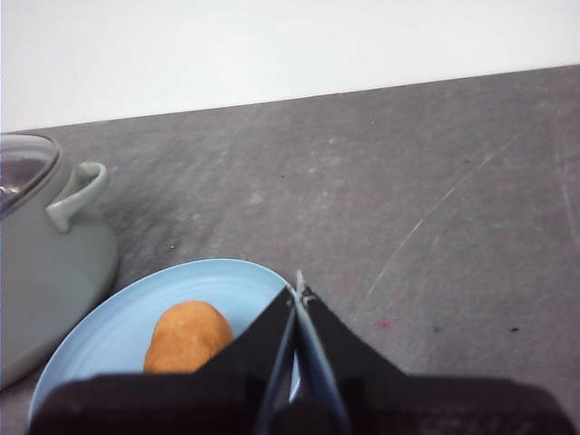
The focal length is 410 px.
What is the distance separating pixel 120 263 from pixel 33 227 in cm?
14.4

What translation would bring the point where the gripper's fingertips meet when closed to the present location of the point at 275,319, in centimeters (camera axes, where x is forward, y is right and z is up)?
(-3.1, -0.5, 0.0)

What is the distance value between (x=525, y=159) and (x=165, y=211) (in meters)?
0.43

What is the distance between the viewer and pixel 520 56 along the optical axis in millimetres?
661

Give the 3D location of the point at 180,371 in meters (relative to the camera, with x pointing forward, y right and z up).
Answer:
(0.247, -0.070, -0.093)

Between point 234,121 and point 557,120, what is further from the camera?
point 234,121

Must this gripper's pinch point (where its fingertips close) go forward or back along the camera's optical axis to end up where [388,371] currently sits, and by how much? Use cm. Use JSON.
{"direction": "back", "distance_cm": 5.3}

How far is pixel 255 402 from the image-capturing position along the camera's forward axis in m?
0.07

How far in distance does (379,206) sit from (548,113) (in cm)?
28.3

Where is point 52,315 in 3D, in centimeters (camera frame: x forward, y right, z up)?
(31.9, -19.0, -7.7)

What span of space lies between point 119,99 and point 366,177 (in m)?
0.59

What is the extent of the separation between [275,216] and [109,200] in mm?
255

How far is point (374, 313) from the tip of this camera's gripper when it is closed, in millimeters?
205

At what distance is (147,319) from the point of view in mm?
353

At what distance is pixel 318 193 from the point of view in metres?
0.48

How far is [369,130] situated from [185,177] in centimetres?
27.1

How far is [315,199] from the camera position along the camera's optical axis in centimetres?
47.1

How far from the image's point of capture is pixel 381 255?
1.232 ft

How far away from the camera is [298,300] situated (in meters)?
0.12

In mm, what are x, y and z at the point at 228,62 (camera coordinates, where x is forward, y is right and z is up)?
(754, -126, 282)

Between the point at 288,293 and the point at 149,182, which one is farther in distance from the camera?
the point at 149,182

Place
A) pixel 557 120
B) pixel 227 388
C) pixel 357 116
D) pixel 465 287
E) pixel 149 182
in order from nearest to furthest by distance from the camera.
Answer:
pixel 227 388 < pixel 465 287 < pixel 557 120 < pixel 149 182 < pixel 357 116

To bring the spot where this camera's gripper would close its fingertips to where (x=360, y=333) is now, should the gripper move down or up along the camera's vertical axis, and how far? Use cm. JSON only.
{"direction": "down", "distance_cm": 6.3}

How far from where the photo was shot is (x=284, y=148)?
1.961 feet

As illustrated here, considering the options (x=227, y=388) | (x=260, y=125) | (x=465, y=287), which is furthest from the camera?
(x=260, y=125)

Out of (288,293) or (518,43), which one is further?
(518,43)

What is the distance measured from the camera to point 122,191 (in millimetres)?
578
